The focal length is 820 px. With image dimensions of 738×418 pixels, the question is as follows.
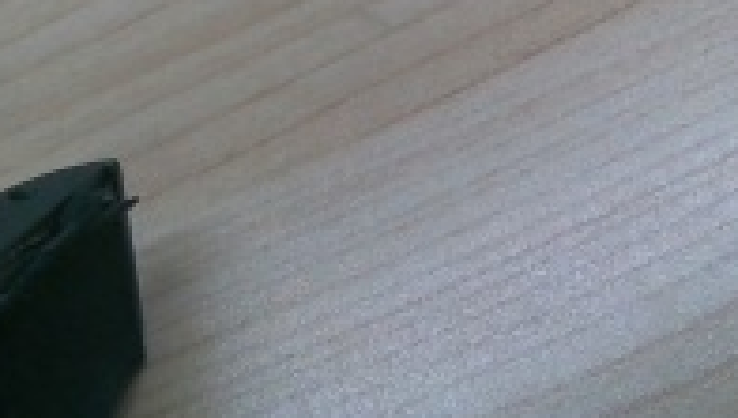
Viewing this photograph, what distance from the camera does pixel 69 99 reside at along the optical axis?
116mm

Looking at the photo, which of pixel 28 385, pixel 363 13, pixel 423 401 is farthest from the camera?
pixel 363 13

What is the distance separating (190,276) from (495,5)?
2.20 inches

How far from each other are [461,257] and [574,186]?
0.018 metres

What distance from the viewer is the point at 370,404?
0.097 meters

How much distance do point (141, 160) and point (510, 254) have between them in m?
0.050

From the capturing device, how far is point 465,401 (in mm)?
96

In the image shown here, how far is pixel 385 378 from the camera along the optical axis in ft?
0.321

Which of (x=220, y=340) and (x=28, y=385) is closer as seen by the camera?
(x=28, y=385)

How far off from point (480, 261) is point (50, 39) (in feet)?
0.228

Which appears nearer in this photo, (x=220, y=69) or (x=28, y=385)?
(x=28, y=385)

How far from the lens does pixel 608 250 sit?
0.100 m

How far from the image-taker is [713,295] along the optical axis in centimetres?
9.7

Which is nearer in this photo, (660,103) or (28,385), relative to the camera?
(28,385)

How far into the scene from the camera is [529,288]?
0.100 metres

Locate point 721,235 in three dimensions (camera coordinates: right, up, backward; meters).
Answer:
(0.044, -0.003, -0.099)

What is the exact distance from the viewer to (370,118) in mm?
110

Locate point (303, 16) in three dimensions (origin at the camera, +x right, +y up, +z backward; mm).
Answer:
(-9, 28, -117)

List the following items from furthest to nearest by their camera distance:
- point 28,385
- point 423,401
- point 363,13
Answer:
point 363,13, point 423,401, point 28,385

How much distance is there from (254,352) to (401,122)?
3.5 cm

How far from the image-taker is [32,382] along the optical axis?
0.238ft

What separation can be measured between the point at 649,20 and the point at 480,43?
0.025 m

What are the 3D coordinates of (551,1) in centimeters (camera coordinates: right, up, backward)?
(2.6, 3.0, -11.4)
